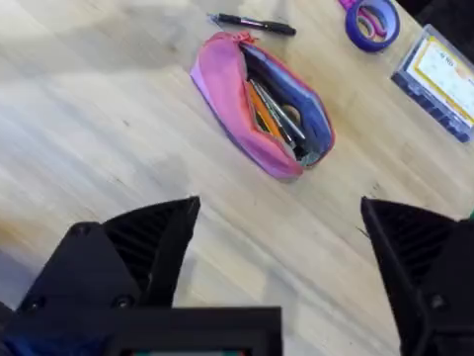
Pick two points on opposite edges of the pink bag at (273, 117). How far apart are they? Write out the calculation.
Real size ≈ 22.4 cm
Edges: (200, 50), (320, 159)
Size in the image = √((320 − 200)² + (159 − 50)²) = 162 px
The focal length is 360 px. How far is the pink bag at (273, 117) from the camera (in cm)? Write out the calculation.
Distance = focal length × real size / size in the image = 360 × 22.4 / 162 = 49.8 cm
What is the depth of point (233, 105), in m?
0.468
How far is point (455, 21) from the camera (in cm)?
203.4
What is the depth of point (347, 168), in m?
0.579
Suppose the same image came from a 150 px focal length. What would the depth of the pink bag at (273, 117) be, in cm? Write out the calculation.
Distance = focal length × real size / size in the image = 150 × 22.4 / 162 = 20.7 cm
